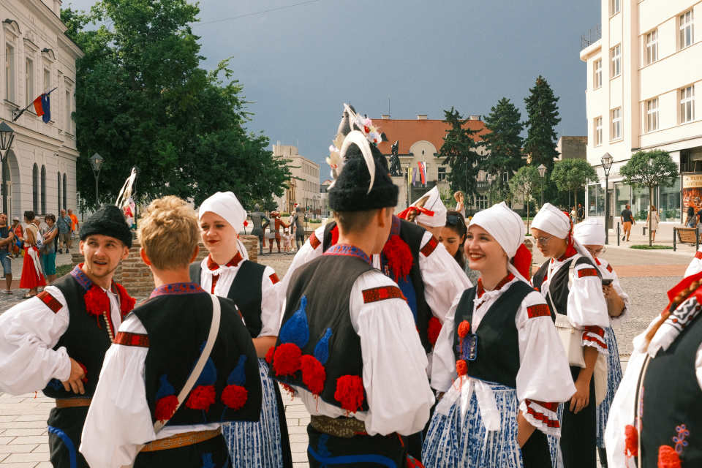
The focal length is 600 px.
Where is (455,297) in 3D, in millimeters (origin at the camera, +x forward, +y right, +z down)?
(3145, 546, 329)

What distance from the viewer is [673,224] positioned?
3147 cm

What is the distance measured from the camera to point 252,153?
1334 inches

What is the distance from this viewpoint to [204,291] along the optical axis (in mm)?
2346

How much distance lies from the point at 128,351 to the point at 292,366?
582 mm

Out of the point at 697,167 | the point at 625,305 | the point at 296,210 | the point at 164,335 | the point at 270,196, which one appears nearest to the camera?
the point at 164,335

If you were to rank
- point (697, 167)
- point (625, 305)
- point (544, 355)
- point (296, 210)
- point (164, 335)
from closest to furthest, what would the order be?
1. point (164, 335)
2. point (544, 355)
3. point (625, 305)
4. point (296, 210)
5. point (697, 167)

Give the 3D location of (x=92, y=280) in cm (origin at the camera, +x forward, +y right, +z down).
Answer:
(298, -127, 23)

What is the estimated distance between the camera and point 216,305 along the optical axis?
7.63 ft

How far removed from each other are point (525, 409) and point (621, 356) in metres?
5.42

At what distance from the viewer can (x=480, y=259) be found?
2967 millimetres

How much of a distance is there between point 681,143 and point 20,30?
105ft

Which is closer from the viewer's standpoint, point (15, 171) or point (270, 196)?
point (15, 171)

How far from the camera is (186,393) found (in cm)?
225

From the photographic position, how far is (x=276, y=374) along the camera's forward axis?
2.23 meters

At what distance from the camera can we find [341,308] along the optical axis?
6.85 feet

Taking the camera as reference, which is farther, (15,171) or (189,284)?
(15,171)

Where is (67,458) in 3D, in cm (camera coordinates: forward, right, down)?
(277, -130, 103)

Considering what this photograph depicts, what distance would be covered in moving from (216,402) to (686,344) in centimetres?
164

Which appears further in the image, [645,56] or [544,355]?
[645,56]

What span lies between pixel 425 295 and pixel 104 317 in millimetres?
1644

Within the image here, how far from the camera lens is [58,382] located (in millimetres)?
2795

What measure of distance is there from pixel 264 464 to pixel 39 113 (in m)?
25.4
